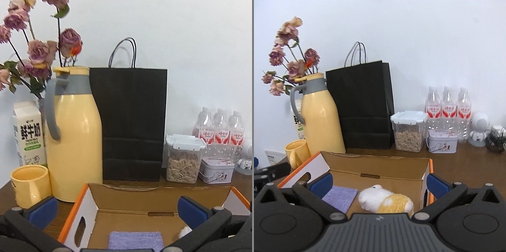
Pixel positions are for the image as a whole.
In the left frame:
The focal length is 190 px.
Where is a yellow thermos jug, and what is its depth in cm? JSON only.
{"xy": [74, 143], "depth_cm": 39.6}
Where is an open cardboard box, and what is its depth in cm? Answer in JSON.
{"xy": [160, 192], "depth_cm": 38.7}
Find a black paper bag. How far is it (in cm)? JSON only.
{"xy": [131, 123], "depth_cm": 52.1}
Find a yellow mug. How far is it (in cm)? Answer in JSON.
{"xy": [30, 189], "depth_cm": 35.6}
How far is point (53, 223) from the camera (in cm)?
35.4
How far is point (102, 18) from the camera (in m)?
0.524
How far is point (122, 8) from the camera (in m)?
0.509
